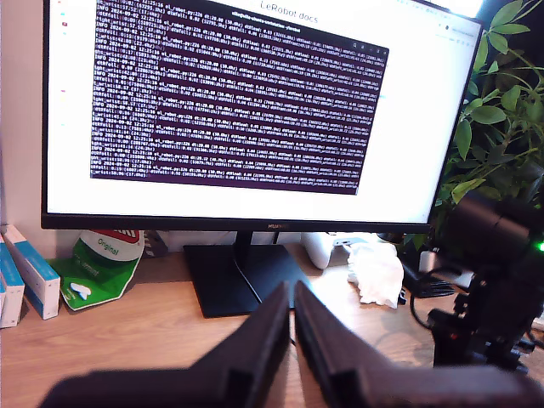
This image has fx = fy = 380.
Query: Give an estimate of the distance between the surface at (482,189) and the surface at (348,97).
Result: 31.7 cm
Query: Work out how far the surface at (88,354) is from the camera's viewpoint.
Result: 41.1 cm
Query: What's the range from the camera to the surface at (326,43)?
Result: 47.5 cm
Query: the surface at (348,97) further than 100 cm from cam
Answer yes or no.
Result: no
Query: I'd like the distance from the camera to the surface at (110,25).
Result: 38.9 cm
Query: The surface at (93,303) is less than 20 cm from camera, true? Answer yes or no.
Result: no
